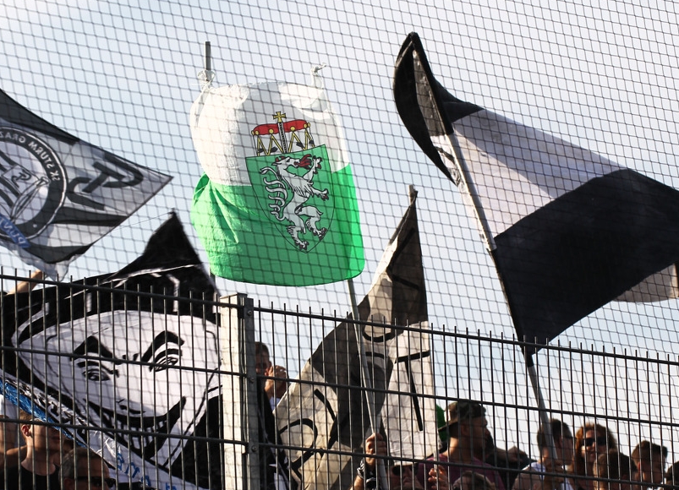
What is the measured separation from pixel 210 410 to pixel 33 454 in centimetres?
101

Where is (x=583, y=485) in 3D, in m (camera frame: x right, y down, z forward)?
(1.20, 1.19, 13.37)

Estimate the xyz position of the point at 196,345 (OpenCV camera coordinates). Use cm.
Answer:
(-54, 38, 1033)

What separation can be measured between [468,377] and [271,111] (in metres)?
8.17

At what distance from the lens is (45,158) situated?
2033 cm

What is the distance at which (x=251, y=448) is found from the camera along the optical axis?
403 inches

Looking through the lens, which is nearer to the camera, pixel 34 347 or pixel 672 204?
pixel 34 347

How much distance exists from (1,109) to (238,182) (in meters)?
3.27

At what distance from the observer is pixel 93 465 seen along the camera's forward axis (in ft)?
37.3

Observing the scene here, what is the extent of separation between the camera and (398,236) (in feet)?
61.6

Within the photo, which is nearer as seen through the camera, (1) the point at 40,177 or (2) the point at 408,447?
(2) the point at 408,447

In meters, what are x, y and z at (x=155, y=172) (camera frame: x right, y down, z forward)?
(-1.50, -0.59, 22.02)

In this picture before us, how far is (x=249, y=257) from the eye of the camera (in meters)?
14.8

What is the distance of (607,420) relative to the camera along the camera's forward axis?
12.1m

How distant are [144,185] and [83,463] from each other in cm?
1114

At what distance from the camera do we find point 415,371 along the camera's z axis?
11536 millimetres

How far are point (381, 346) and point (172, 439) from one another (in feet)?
7.26

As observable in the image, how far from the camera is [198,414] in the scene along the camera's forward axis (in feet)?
33.4

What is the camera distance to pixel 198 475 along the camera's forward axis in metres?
10.3

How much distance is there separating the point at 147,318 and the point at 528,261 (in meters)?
7.63

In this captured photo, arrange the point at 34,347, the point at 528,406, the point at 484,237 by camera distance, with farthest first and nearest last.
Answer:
1. the point at 484,237
2. the point at 528,406
3. the point at 34,347

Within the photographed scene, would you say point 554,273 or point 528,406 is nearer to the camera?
point 528,406

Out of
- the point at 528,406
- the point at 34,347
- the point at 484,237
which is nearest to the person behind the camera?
the point at 34,347
